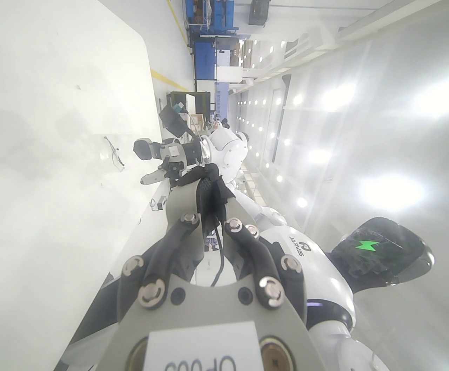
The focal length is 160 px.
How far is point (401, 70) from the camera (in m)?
3.50
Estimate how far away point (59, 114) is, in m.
0.28
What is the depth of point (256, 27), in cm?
465.6
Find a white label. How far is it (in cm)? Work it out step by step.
Pixel: (229, 347)
Endpoints: (147, 346), (259, 346)
Span in the image = 259 - 147 = 112 px
True span ~ 3.3 cm
Depth = focal length * true span / span in the image = 160 * 3.3 / 112 = 4.7 cm
